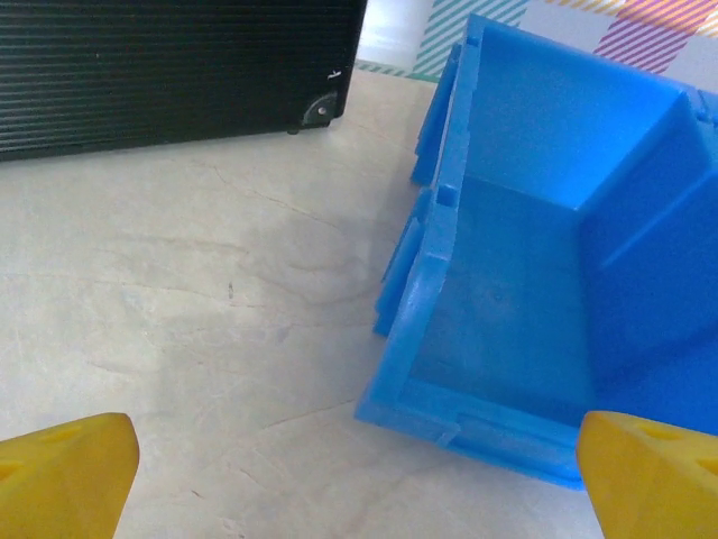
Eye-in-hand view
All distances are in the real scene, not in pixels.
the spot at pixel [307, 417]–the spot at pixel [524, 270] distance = 18 cm
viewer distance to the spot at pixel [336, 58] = 30 cm
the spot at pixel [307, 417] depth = 23 cm
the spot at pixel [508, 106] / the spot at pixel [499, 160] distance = 4 cm
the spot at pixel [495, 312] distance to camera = 28 cm
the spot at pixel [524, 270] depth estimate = 31 cm
